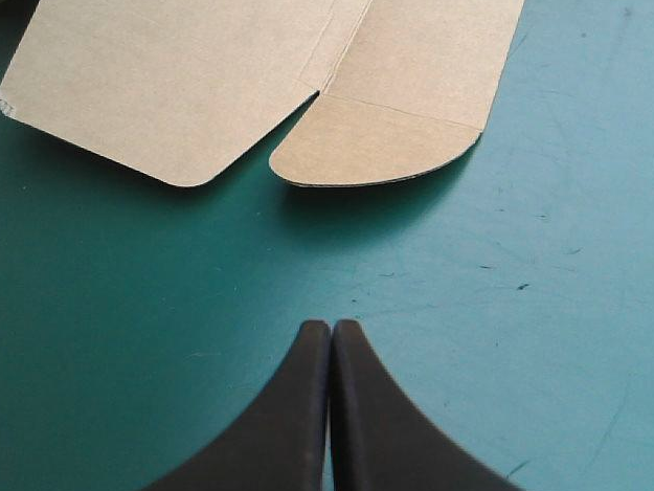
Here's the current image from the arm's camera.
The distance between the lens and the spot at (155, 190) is 10.9 inches.
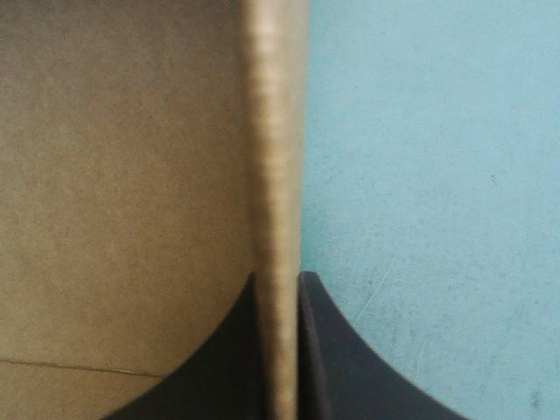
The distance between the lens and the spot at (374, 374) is 2.9 inches.
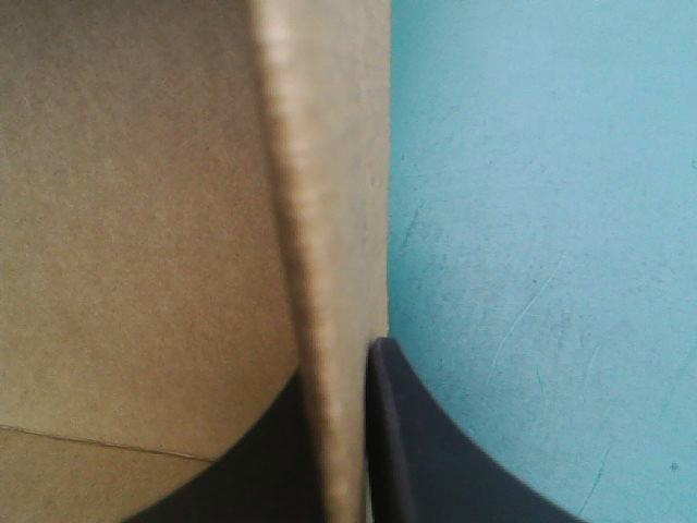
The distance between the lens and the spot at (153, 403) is 7.5 inches.
